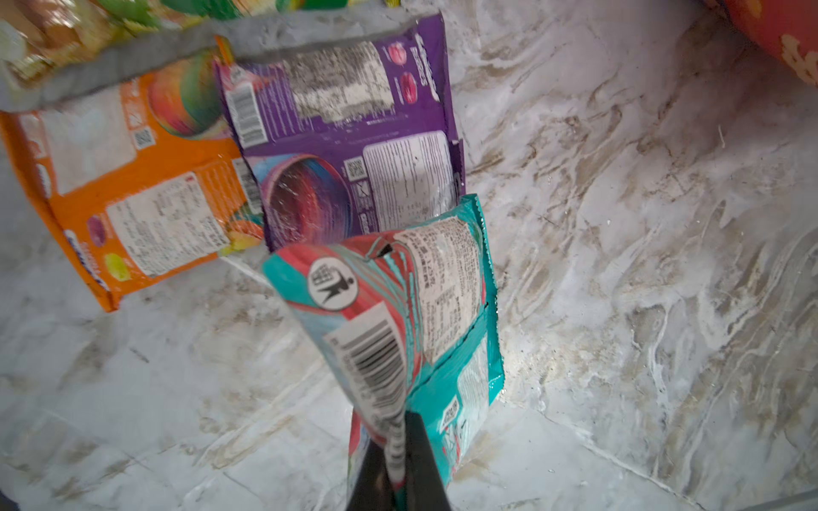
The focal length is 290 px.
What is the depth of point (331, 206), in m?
0.181
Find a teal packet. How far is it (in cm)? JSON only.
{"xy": [430, 343], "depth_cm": 9.7}
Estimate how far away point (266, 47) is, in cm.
21.0
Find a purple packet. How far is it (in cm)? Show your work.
Location: (342, 118)
Edges: (247, 160), (453, 113)
Span in the image = √((453 - 247)² + (160 - 113)²) = 211 px
True span ≈ 13.6 cm
Distance from the camera = focal length · true span / span in the image = 290 · 13.6 / 211 = 18.7 cm
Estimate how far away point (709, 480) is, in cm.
25.3
